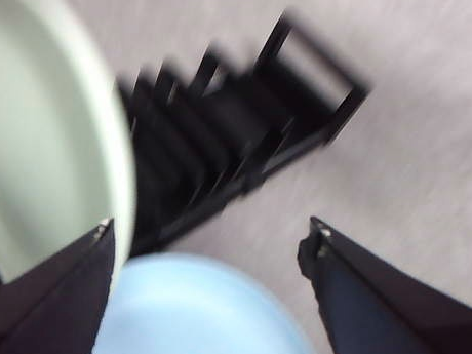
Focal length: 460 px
Q: In your own frame, how far and which ways do you need to move to touch the green plate at (10, 97)?
A: left 0.116 m, up 0.000 m, forward 0.146 m
